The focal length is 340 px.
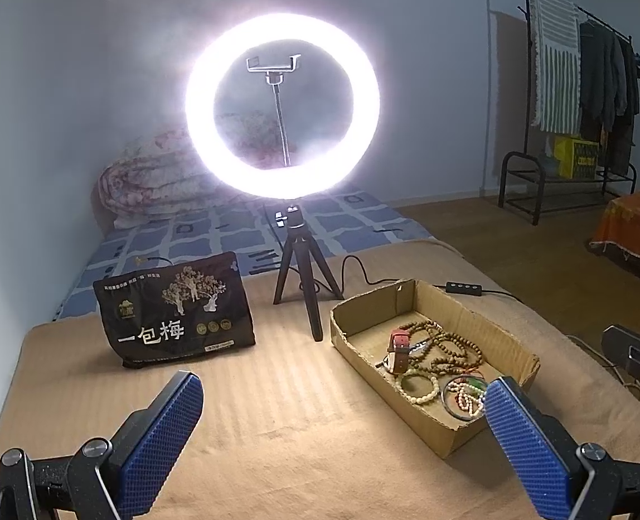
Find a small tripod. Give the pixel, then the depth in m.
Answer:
[295, 222], 0.517 m

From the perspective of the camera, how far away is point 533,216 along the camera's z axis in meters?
1.822

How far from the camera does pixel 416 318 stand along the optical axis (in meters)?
0.542

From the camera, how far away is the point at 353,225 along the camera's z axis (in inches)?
38.33

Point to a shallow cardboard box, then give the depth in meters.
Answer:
(513, 342), 0.391 meters

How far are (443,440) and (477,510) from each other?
0.292 ft

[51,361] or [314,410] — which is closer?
[314,410]

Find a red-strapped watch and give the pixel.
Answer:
(400,350)

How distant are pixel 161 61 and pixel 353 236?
1.239 metres

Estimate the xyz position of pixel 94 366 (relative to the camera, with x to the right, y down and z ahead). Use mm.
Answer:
(-391, 175, 477)

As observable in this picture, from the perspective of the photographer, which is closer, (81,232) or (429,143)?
(81,232)

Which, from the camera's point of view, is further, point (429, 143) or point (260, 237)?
point (429, 143)

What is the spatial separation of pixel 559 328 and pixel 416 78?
4.961 ft

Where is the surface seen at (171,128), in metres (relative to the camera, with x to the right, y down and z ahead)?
(-0.546, -0.485, 1.112)

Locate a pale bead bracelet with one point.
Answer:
[418,388]

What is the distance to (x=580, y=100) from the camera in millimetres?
1605

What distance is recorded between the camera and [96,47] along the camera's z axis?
1.019 m

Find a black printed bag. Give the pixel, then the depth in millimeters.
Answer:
[175, 312], 484 millimeters

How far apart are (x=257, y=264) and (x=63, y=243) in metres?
0.600

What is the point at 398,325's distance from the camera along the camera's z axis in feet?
1.739

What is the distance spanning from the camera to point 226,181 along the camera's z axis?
0.455 meters

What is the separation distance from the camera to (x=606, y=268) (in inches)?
48.77
